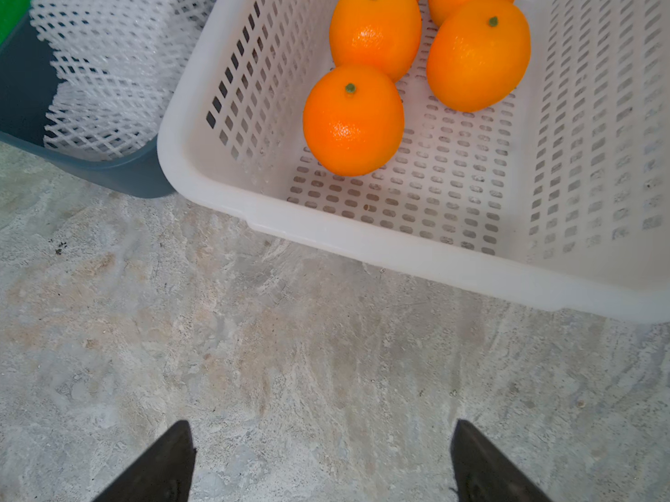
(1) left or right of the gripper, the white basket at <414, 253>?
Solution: right
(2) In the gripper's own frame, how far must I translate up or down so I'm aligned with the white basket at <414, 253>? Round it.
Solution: up: 0.03 meters
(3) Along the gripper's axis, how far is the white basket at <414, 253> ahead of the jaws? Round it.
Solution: 0.06 meters
